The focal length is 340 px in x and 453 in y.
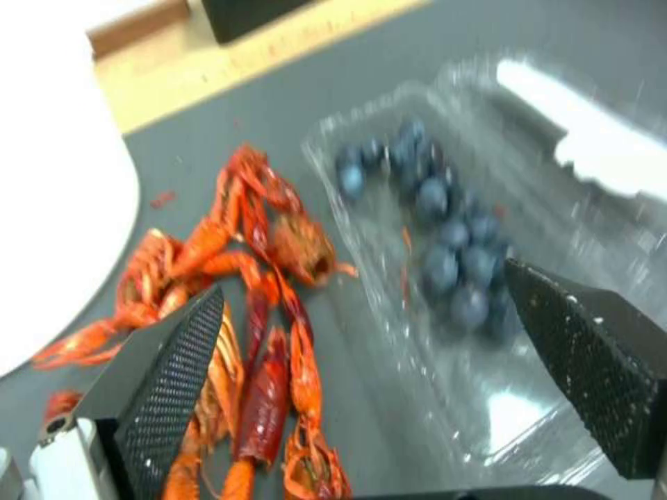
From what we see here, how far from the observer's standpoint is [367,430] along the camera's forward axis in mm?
178

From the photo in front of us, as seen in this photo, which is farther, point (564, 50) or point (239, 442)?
point (564, 50)

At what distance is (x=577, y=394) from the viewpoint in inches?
3.39

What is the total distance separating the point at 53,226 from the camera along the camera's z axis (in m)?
0.203

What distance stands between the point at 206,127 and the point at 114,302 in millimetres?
159

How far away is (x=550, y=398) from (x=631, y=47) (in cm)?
24.9

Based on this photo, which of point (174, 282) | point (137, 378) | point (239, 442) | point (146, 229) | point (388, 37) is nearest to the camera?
point (137, 378)

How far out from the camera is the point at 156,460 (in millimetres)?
77

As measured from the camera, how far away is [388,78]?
12.59 inches

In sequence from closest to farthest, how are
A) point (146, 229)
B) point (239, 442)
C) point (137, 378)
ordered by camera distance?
point (137, 378)
point (239, 442)
point (146, 229)

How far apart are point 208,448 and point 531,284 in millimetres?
162

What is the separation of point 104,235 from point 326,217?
16.0 centimetres

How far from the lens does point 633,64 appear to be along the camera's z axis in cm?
26.4

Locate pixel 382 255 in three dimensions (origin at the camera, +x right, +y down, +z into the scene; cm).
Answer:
(3.3, 0.1, 22.7)

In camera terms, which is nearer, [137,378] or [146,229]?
[137,378]

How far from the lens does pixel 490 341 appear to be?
18.6 cm

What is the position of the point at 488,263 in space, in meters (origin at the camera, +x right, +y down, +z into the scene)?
(0.087, 0.004, 0.190)

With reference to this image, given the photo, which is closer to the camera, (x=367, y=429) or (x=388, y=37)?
(x=367, y=429)

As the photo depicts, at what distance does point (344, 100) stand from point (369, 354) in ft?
0.642

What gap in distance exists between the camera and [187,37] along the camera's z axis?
1.527 ft

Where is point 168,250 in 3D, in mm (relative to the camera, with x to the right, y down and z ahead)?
(-113, -2, 233)

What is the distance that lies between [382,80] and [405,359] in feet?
0.695

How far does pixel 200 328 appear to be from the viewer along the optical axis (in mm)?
100
